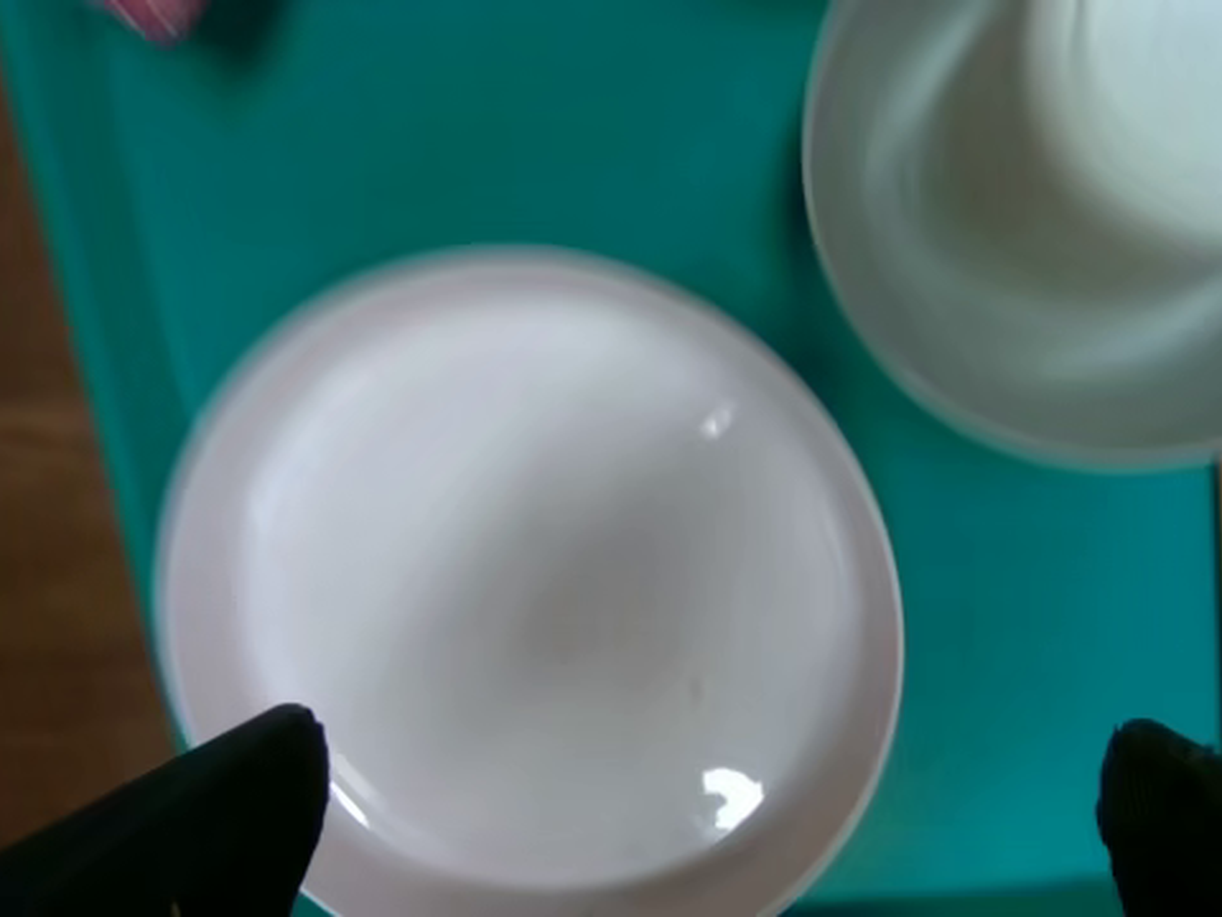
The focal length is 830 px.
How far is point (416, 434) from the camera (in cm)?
20.7
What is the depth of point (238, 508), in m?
0.21
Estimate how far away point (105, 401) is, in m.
0.21
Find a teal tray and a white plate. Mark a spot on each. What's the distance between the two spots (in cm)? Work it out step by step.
Teal tray: at (367, 131), depth ≈ 19.9 cm
White plate: at (525, 548), depth ≈ 21.1 cm
Difference in the image plane ≈ 10.8 cm
Depth difference = 21.1 − 19.9 = 1.2 cm
Total distance = √(difference in the image plane² + depth difference²) = √(10.8² + 1.2²) = 10.9 cm
